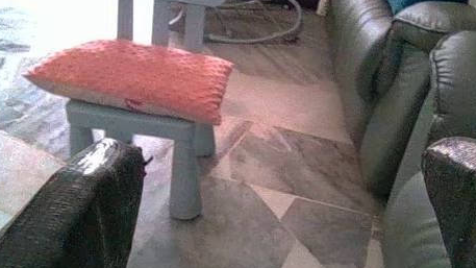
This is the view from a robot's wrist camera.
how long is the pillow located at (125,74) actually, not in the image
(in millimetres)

~405 millimetres

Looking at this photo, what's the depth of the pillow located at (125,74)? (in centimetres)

~91.9 centimetres

